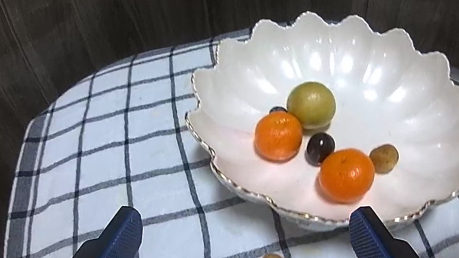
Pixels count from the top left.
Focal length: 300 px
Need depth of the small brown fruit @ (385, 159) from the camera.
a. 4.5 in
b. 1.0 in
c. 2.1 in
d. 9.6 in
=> d
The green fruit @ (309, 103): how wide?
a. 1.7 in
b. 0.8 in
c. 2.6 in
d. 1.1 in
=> a
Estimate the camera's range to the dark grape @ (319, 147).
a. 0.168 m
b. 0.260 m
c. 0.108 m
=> b
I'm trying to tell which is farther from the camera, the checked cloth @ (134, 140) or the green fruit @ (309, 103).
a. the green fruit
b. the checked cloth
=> b
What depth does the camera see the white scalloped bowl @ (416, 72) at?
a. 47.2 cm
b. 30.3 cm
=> b
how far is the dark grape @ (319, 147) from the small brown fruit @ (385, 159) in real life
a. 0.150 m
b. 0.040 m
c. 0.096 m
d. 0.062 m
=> d
